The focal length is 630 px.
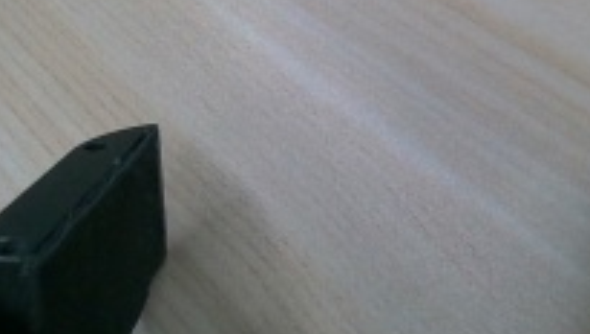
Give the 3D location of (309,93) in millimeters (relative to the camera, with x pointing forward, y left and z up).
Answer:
(118, -3, 14)

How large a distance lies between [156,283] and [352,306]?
0.03 m

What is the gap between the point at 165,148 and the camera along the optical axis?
116 mm

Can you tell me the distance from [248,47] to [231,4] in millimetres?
12

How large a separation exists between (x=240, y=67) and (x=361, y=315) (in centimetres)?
5.2

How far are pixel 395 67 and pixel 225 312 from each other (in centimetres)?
5.4

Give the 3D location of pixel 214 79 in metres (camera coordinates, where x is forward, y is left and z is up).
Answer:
(0.121, 0.015, 0.017)

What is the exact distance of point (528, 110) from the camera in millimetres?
113

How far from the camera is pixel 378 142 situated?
113mm

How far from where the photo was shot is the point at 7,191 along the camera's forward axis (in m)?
0.11

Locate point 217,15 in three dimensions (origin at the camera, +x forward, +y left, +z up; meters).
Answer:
(0.127, 0.016, 0.031)

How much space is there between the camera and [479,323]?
0.10m

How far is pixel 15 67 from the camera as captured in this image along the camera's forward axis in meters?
0.12

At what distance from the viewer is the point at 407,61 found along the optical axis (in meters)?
0.12

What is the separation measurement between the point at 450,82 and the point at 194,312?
6.2 centimetres

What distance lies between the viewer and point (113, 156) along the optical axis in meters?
0.08

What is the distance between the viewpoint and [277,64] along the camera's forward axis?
4.77 inches

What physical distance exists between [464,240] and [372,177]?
0.02 meters
